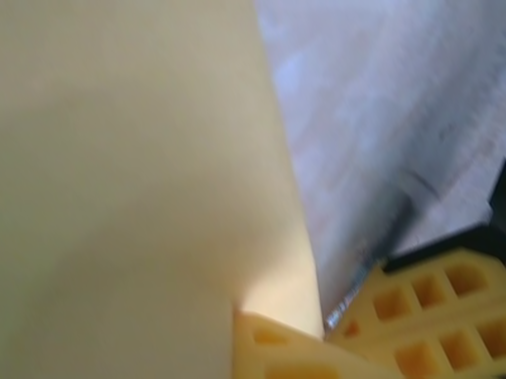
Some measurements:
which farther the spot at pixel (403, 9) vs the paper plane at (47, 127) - the spot at pixel (403, 9)
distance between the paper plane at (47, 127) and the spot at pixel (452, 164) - 202 millimetres
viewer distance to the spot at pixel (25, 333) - 48 millimetres
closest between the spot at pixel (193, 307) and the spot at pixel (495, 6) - the spot at pixel (193, 307)
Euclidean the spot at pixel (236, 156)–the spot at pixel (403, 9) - 55 millimetres
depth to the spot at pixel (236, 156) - 70 millimetres
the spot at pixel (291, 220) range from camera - 95 millimetres
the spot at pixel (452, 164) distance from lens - 217 millimetres
